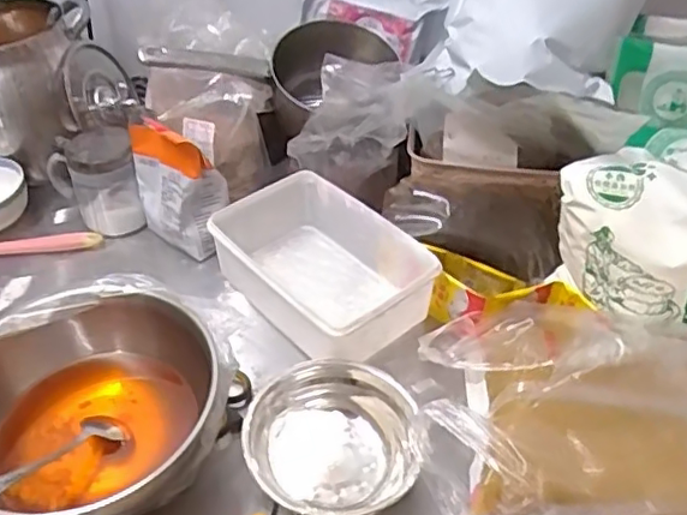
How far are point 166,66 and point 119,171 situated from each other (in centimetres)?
12.2

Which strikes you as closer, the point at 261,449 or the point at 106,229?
the point at 261,449

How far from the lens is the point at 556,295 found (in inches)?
26.02

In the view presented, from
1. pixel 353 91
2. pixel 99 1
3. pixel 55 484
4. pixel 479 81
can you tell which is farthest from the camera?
pixel 99 1

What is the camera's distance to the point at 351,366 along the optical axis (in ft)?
1.997

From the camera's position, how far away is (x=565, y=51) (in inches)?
26.65

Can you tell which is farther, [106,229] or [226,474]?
[106,229]

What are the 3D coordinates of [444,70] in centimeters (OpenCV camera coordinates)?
(10.7, -19.8, 72.9)

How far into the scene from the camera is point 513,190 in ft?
2.414

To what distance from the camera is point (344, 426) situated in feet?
2.007

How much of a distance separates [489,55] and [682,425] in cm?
38.3

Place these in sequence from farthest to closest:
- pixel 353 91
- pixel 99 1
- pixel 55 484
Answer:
1. pixel 99 1
2. pixel 353 91
3. pixel 55 484

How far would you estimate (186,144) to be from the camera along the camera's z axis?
0.682 metres

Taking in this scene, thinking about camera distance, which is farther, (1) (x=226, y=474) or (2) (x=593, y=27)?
(2) (x=593, y=27)

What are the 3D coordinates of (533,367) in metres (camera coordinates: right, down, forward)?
(0.158, 0.092, 0.572)

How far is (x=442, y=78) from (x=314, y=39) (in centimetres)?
16.7

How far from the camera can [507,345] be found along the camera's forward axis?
59.0cm

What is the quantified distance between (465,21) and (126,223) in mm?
438

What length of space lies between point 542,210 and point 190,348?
0.392 meters

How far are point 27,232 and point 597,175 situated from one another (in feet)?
2.036

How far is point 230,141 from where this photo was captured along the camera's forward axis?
769mm

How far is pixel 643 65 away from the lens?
0.694 m

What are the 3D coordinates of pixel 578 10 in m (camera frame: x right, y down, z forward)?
(0.221, -0.233, 0.654)
